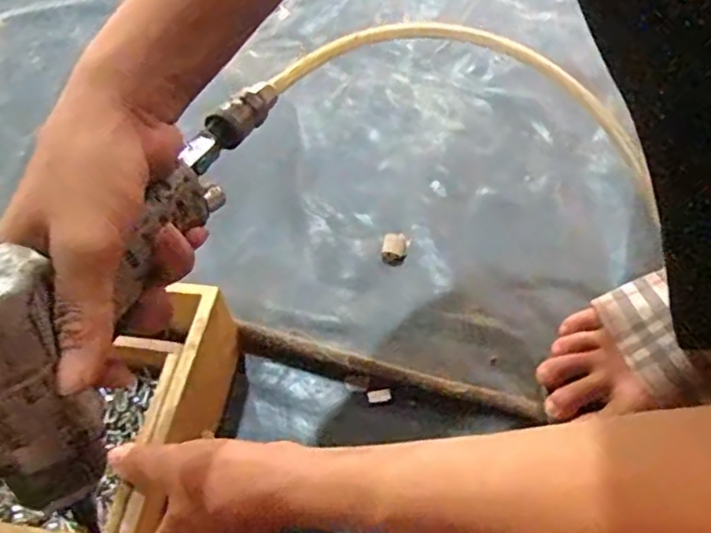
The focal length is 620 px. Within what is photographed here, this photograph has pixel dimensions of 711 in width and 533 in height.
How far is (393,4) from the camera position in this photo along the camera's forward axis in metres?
0.778

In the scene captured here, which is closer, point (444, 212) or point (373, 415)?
point (373, 415)

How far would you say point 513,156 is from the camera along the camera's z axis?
61.6 centimetres

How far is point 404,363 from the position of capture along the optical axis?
19.09 inches

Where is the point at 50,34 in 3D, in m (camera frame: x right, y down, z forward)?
(-0.389, -0.296, 0.795)

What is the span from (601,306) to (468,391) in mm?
116

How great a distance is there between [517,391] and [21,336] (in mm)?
346

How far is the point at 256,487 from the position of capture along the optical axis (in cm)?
29.3

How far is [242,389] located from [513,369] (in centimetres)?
21.0

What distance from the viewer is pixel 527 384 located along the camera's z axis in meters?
0.469

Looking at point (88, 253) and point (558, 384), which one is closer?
point (88, 253)

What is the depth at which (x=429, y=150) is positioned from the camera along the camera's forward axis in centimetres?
63.6

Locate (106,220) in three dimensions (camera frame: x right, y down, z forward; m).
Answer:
(-0.105, -0.019, 0.263)

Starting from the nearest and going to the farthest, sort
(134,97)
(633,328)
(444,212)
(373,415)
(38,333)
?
1. (38,333)
2. (134,97)
3. (633,328)
4. (373,415)
5. (444,212)

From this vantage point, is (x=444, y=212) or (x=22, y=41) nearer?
(x=444, y=212)

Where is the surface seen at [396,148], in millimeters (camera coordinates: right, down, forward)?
(43, -122, 642)

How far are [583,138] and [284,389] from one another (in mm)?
373

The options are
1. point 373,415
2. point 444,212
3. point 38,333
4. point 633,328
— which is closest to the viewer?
point 38,333

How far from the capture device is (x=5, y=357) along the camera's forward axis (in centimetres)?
23.7

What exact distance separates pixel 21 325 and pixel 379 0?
667 millimetres

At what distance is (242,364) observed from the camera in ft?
1.607

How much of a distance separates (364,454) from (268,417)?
205 mm

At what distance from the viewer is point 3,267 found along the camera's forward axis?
9.45 inches
